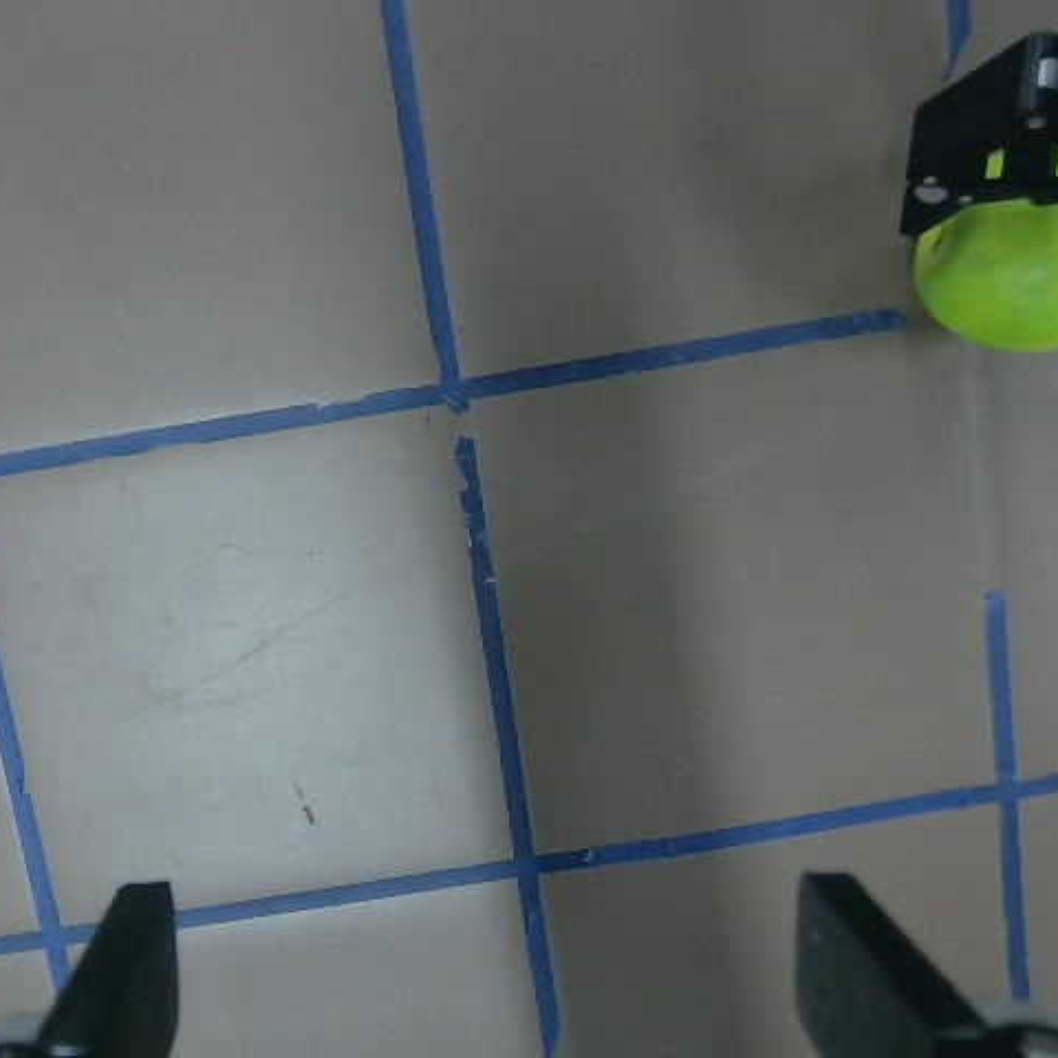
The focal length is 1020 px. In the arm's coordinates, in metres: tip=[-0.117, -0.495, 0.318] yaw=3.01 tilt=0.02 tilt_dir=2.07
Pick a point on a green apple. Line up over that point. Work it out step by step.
Green apple: pixel (1008, 270)
Going straight down, the gripper lands at: (425, 567)
Gap right in the image: about 0.232 m
Gap up in the image: about 0.125 m
Image right, in the arm's axes = (cos(yaw), sin(yaw)) = (cos(3.01), sin(3.01)) = (-0.991, 0.131)
Image up, in the arm's axes = (-sin(yaw), cos(yaw)) = (-0.131, -0.991)
Move = gap right * image right + gap up * image up = 0.232 * (-0.991, 0.131) + 0.125 * (-0.131, -0.991) = (-0.246, -0.093) m
Goal = tip + move = (-0.117, -0.495) + (-0.246, -0.093) = (-0.363, -0.588) m
Length of the move = sqrt((-0.246)^2 + (-0.093)^2) = 0.263 m
Lined up already (within 0.02 m)? 0.263 >= 0.02, so no
